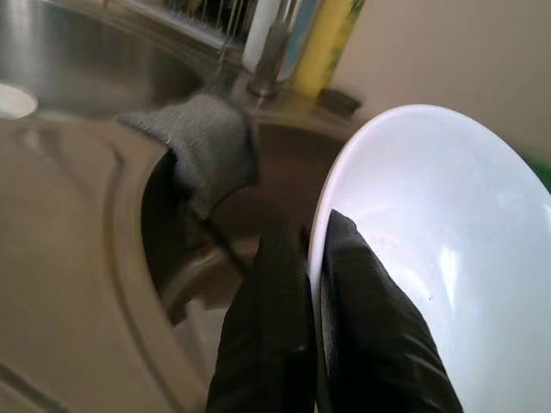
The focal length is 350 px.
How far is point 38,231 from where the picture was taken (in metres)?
0.13

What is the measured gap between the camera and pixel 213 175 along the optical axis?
281mm

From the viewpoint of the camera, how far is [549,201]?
5.44 inches

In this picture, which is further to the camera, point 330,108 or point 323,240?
point 330,108

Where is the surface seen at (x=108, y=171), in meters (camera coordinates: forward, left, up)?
(0.184, 0.089, 0.016)

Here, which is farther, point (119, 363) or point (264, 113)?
point (264, 113)

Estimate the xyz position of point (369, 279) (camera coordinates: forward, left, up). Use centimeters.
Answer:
(6.5, -1.8, -1.5)

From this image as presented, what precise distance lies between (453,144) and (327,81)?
1.212ft

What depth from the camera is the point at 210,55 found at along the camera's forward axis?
1.529 feet

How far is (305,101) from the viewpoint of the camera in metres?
0.45

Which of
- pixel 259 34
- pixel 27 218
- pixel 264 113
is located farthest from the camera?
pixel 259 34

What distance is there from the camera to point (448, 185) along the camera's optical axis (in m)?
0.15

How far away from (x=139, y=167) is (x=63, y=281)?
96mm

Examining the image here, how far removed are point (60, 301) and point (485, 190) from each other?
6.57 inches

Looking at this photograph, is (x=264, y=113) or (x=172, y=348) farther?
(x=264, y=113)

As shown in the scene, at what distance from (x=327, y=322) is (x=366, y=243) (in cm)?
1.9

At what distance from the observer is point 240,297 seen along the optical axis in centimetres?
6.6

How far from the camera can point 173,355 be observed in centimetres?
11.6

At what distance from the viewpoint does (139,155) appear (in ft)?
0.69

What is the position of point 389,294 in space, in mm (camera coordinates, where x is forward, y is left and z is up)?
(63, -20, -17)

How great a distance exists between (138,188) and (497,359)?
0.607 feet

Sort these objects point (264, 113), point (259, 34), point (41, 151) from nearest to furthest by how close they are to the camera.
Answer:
point (41, 151), point (264, 113), point (259, 34)

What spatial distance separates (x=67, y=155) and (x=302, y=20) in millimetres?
346
